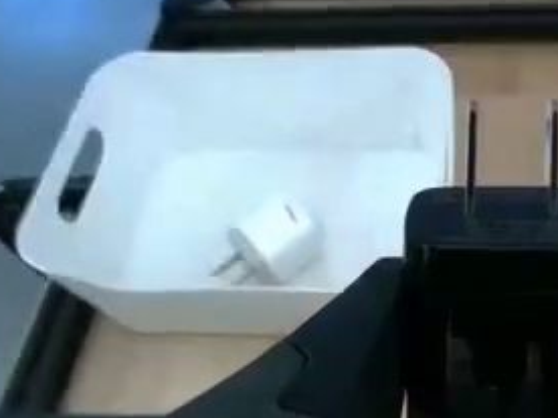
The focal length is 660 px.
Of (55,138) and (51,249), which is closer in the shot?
(51,249)

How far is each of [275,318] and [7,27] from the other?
2.04 metres

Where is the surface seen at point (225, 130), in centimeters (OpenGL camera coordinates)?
(-3.0, 4.8, -40.8)

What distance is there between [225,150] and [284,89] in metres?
0.06

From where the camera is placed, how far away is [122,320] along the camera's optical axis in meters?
0.36

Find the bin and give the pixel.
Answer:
[247,192]

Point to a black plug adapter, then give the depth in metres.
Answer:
(514, 338), 0.089 metres

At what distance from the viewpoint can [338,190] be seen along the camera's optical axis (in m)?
0.39

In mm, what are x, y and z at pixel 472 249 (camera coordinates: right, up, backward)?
(26, -6, -86)

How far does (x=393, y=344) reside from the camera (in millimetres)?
90

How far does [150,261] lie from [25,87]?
1.69m

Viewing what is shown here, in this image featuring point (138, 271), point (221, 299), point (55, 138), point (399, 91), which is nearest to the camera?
point (221, 299)

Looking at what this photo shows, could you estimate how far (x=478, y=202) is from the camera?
99mm

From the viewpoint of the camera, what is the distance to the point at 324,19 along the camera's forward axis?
0.47 m

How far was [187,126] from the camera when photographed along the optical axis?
16.10 inches

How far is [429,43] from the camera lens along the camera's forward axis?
1.507 ft

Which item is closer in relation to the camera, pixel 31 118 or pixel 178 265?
pixel 178 265

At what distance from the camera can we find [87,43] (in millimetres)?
1999
